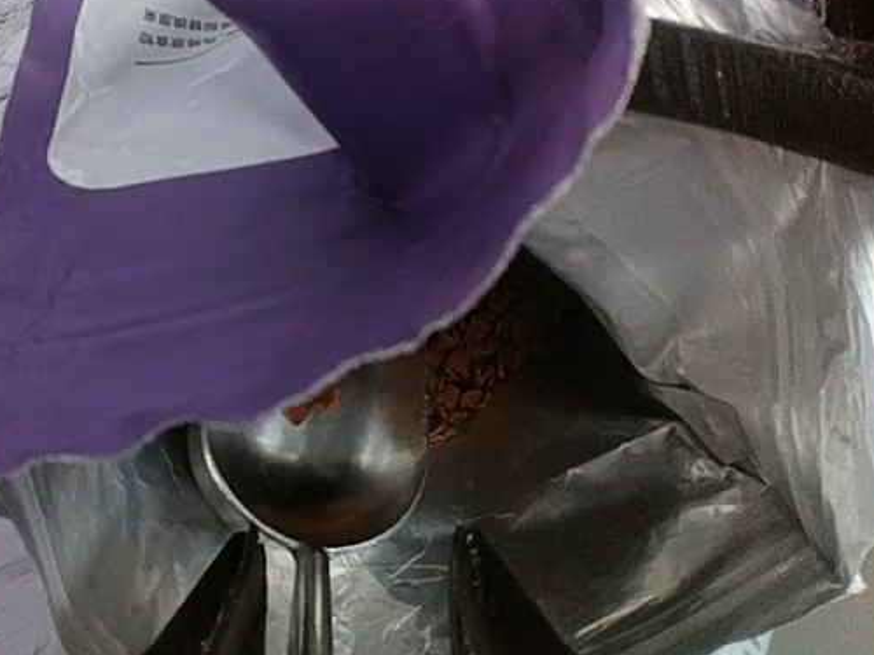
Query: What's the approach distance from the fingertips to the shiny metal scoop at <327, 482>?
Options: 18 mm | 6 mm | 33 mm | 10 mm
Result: 33 mm
